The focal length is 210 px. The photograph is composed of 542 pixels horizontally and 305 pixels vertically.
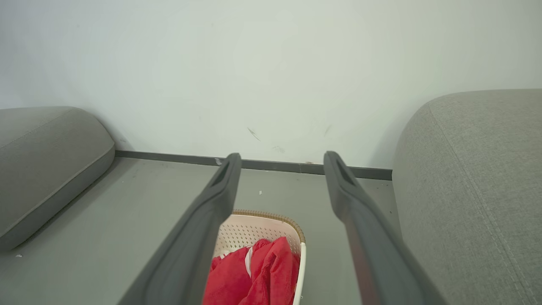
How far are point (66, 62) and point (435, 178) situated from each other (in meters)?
1.220

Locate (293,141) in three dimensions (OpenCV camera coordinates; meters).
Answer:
(0.069, -0.029, 0.669)

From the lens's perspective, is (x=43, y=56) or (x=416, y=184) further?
(x=43, y=56)

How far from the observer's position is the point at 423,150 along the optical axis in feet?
1.125

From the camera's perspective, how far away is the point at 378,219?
0.065 m

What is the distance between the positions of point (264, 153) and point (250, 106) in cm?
18.4

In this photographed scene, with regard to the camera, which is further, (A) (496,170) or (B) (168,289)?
(A) (496,170)

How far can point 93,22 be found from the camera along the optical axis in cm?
63.6

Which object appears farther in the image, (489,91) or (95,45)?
(95,45)

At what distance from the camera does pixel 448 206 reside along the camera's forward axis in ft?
0.837

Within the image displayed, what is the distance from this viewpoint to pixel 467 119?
30.3 centimetres

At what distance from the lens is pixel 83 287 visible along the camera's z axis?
1.800 ft

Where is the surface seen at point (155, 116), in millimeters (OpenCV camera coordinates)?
(-455, -135, 811)

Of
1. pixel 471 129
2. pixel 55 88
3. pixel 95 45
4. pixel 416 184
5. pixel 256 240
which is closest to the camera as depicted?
pixel 471 129

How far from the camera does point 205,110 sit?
27.97 inches

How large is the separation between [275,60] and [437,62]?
350 mm

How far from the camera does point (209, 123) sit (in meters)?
0.743

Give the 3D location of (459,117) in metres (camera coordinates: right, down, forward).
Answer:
(0.289, -0.051, 0.316)

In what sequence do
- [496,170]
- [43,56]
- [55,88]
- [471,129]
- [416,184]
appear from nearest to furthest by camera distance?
[496,170] < [471,129] < [416,184] < [43,56] < [55,88]

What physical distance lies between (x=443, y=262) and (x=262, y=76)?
520 mm

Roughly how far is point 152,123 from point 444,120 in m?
0.919

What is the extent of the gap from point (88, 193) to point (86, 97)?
1.371 ft

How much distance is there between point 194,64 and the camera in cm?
61.3
